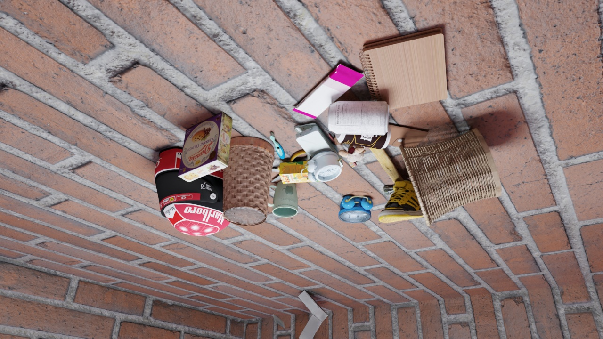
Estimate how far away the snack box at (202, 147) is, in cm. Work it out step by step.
Opposite edges: (229, 116), (179, 177)
Actual span ≈ 20.3 cm
Span in pixels = √((229 − 179)² + (177 − 116)²) = 79 px
Focal length ≈ 430 px
Distance = focal length × actual span ÷ span in pixels = 430 × 20.3 ÷ 79 = 110.5 cm
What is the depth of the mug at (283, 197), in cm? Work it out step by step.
Opposite edges: (281, 181), (281, 217)
Actual span ≈ 11.9 cm
Span in pixels = 217 − 181 = 36 px
Distance = focal length × actual span ÷ span in pixels = 430 × 11.9 ÷ 36 = 142.1 cm
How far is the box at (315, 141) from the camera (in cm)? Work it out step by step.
Opposite edges: (294, 126), (337, 152)
Actual span ≈ 13.9 cm
Span in pixels = √((337 − 294)² + (152 − 126)²) = 50 px
Distance = focal length × actual span ÷ span in pixels = 430 × 13.9 ÷ 50 = 119.5 cm
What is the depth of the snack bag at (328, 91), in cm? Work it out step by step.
Opposite edges: (304, 115), (352, 68)
Actual span ≈ 15.7 cm
Span in pixels = √((352 − 304)² + (115 − 68)²) = 67 px
Distance = focal length × actual span ÷ span in pixels = 430 × 15.7 ÷ 67 = 100.8 cm
